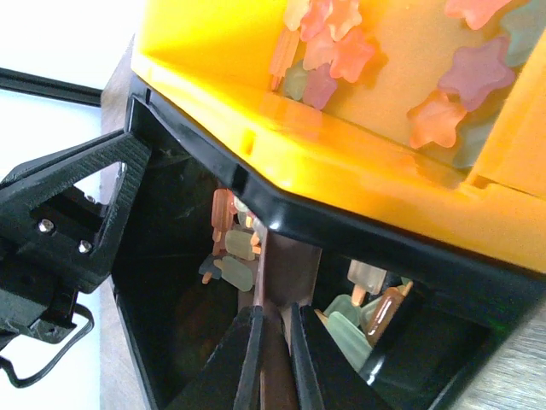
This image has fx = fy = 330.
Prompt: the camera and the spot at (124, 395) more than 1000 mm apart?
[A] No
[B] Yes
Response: A

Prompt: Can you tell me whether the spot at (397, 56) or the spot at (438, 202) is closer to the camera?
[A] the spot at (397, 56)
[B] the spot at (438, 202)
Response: B

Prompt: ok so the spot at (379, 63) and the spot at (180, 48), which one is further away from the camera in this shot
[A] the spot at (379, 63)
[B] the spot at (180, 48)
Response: B

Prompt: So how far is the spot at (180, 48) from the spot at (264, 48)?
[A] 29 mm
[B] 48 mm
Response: B

